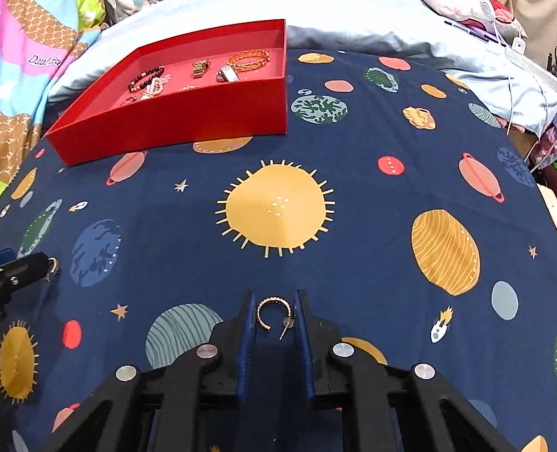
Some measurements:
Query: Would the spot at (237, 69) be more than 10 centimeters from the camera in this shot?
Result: yes
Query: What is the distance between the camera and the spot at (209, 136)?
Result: 20.2 centimeters
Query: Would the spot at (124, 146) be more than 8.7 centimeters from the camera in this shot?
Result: yes
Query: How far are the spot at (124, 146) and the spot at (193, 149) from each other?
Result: 7.2 centimeters
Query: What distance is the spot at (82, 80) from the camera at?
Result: 34.5 centimeters
